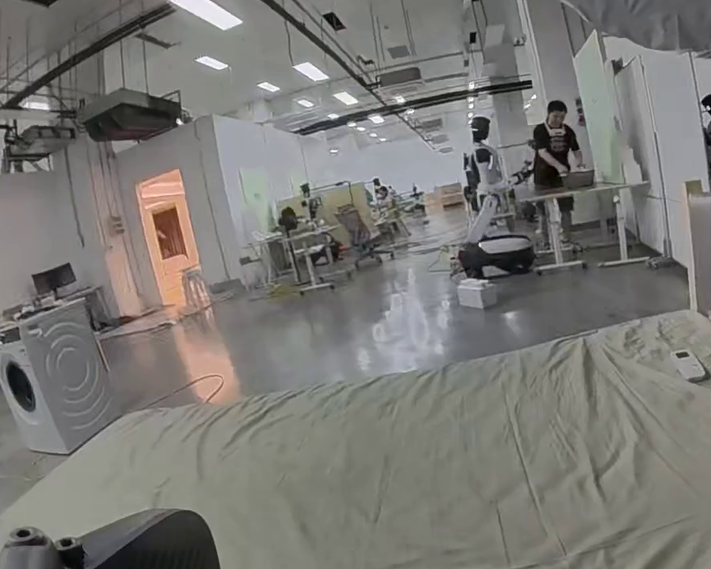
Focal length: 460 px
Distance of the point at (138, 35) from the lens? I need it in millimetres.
6476
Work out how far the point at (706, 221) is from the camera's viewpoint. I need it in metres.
0.909
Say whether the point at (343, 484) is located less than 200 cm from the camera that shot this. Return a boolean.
True
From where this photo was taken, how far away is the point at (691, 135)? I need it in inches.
86.0
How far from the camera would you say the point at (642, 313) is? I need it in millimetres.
2330
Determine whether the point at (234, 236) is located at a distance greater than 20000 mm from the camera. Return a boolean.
False
